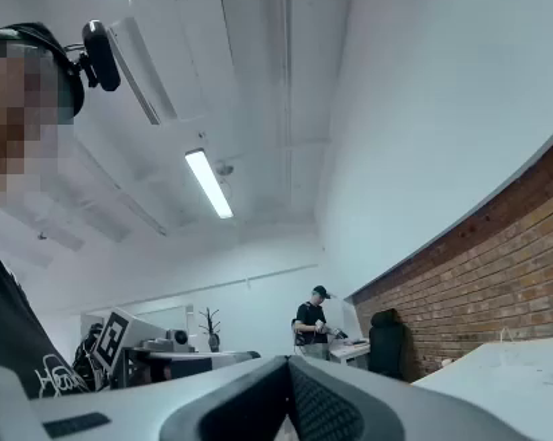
[request] Need depth of the point at 197,132 from the camera. A rough figure will do. Answer in a sentence.
[reply] The z-distance from the camera to the point at 197,132 is 211 cm.
[request] Need depth of the point at 420,321 from the camera. A rough figure will do. Answer in a sentence.
[reply] The z-distance from the camera to the point at 420,321 is 130 cm.
[request] Need depth of the point at 208,235 from the camera. A rough figure will do. Answer in a sentence.
[reply] The z-distance from the camera to the point at 208,235 is 370 cm.
[request] Need depth of the point at 274,146 from the camera. A rough figure will do. Answer in a sentence.
[reply] The z-distance from the camera to the point at 274,146 is 245 cm.
